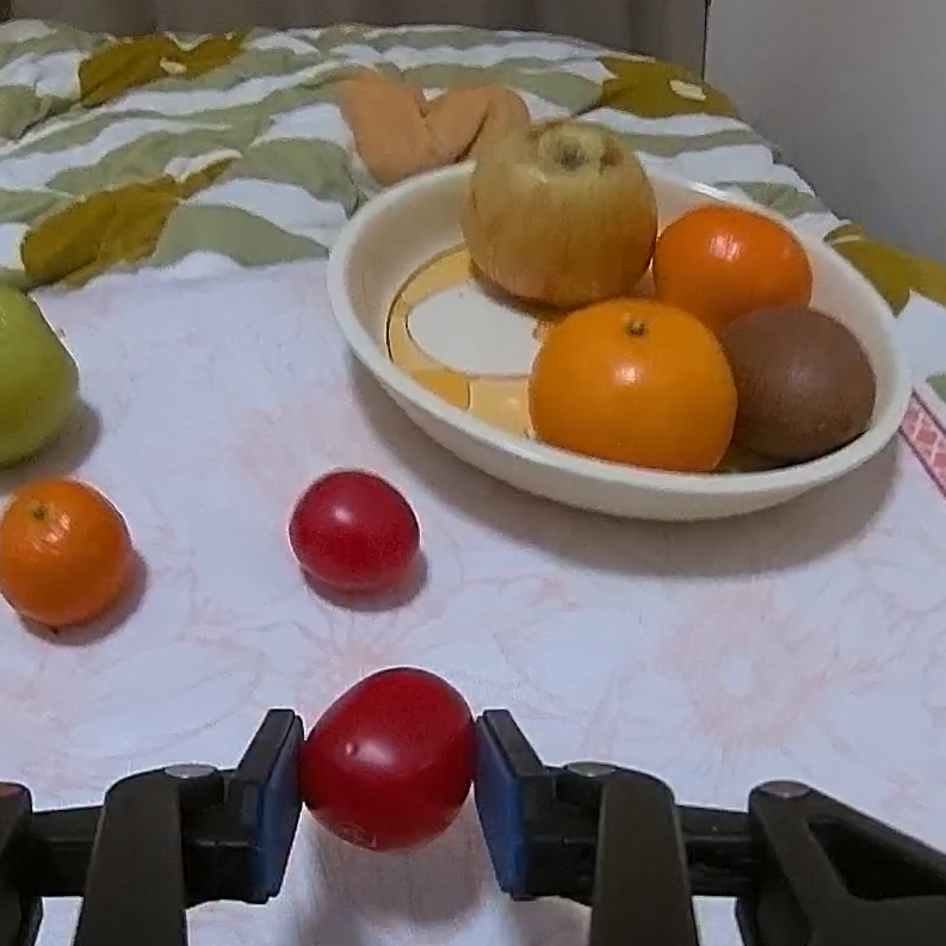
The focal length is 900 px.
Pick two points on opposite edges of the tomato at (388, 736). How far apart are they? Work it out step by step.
Physical span ≈ 2.9 cm
Edge pixels: (388, 669), (388, 851)
Span in the image = 851 - 669 = 182 px
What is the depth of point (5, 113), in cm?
91.5
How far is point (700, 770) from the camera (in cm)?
19.7
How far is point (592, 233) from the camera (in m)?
0.286
